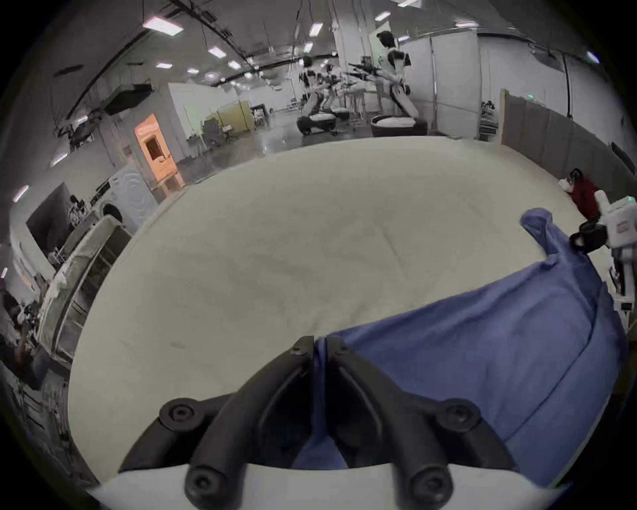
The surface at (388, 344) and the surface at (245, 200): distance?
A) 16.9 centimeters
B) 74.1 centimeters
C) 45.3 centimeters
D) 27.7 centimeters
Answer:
C
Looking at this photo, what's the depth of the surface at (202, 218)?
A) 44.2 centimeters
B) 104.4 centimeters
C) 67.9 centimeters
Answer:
A
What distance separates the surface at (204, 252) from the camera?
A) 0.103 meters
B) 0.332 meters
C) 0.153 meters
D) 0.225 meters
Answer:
B
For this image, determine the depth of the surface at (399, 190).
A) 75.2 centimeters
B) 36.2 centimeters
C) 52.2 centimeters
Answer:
B
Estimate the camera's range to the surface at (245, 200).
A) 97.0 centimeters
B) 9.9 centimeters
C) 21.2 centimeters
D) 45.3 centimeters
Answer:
D
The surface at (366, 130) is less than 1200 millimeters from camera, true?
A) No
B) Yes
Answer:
A
